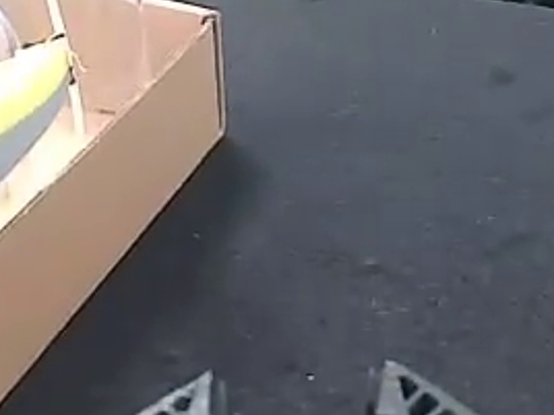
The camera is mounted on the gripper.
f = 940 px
Is the spot at (232, 172) nearer the camera than the spot at (63, 339), or is it the reverse?
the spot at (63, 339)
Find the distance between the spot at (511, 224) and the camera. In cm, please.
about 30.2 cm
i need the depth for the spot at (424, 312)
In cm, please.
about 27.2 cm
the depth at the spot at (282, 184) (cm)?
about 32.2 cm
The spot at (511, 224) from the spot at (162, 244), distance (cm)?
about 11.3 cm
How far back from the lens is the spot at (180, 11) (cm)?
about 29.7 cm
is the camera less than 57 cm away from the spot at (162, 244)
Answer yes or no.
yes
